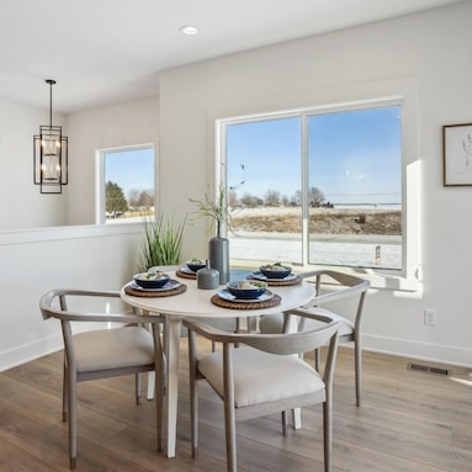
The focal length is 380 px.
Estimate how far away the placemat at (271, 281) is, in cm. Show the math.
Opposite edges: (246, 279), (302, 281)
True size ≈ 32.9 cm
Size in the image = √((302 − 246)² + (281 − 279)²) = 56 px
Distance = focal length × true size / size in the image = 380 × 32.9 / 56 = 223.2 cm
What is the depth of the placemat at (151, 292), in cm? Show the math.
Opposite edges: (124, 292), (186, 289)
True size ≈ 31.7 cm
Size in the image = √((186 − 124)² + (292 − 289)²) = 62 px
Distance = focal length × true size / size in the image = 380 × 31.7 / 62 = 194.3 cm
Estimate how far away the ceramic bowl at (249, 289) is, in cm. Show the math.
Opposite edges: (226, 289), (267, 289)
True size ≈ 19.3 cm
Size in the image = 267 − 226 = 41 px
Distance = focal length × true size / size in the image = 380 × 19.3 / 41 = 178.9 cm
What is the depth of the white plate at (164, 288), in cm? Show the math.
Opposite edges: (129, 286), (181, 284)
True size ≈ 27.7 cm
Size in the image = √((181 − 129)² + (286 − 284)²) = 52 px
Distance = focal length × true size / size in the image = 380 × 27.7 / 52 = 202.4 cm
